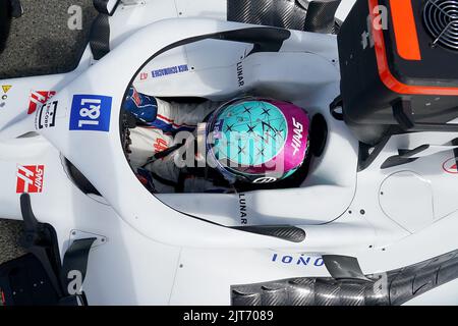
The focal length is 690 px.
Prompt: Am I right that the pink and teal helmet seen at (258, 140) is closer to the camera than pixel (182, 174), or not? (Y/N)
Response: Y

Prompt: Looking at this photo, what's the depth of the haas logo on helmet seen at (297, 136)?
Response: Roughly 206.0 centimetres

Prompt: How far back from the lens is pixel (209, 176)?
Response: Roughly 232.9 centimetres

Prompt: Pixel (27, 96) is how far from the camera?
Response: Roughly 235.7 centimetres

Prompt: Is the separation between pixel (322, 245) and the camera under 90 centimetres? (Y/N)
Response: N

